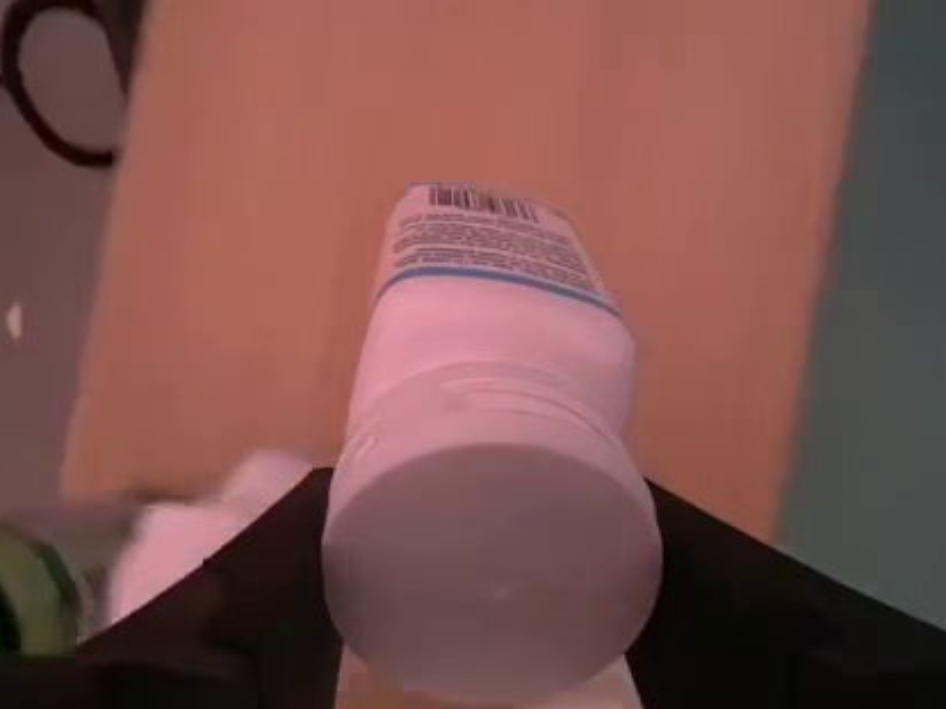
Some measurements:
Are the gripper fingertips closer than 2.6 centimetres to the white bottle at 491,479?
no
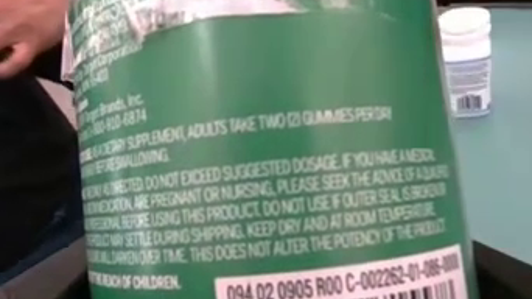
Are the gripper fingertips closer than 8 centimetres to the green-label bottle at 280,170?
yes
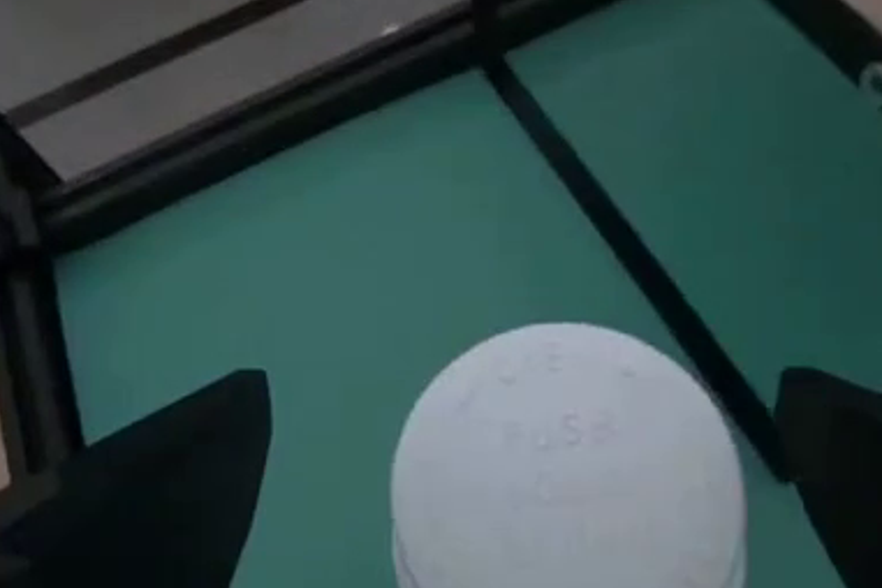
Are the gripper fingertips closer than 3.3 centimetres to the white-capped medicine bottle at 570,494?
yes
